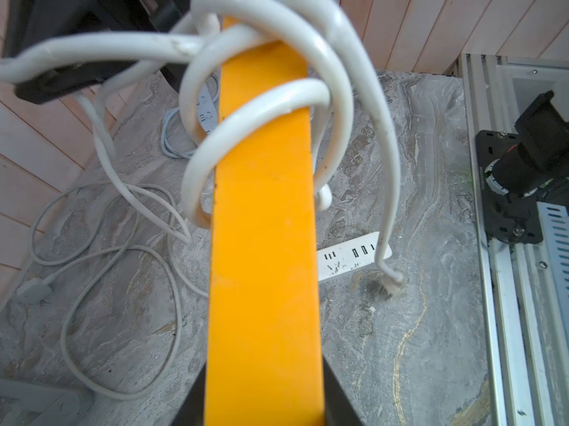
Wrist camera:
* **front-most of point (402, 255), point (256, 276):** point (256, 276)
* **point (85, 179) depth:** 44 cm
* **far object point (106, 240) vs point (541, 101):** point (106, 240)
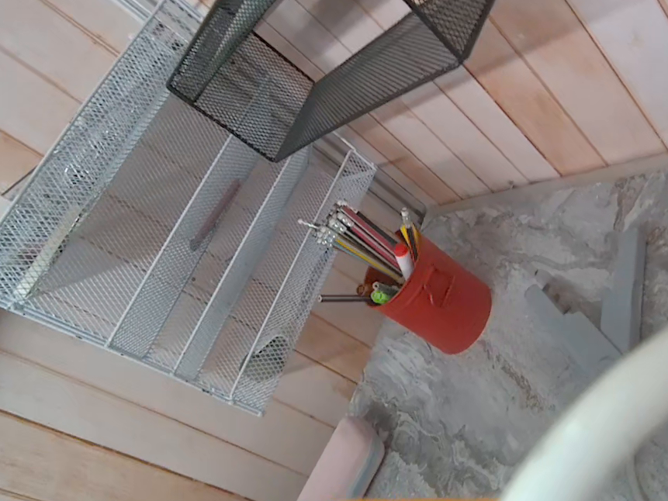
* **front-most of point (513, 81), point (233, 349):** point (513, 81)
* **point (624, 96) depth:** 46 cm
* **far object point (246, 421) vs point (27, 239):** point (246, 421)
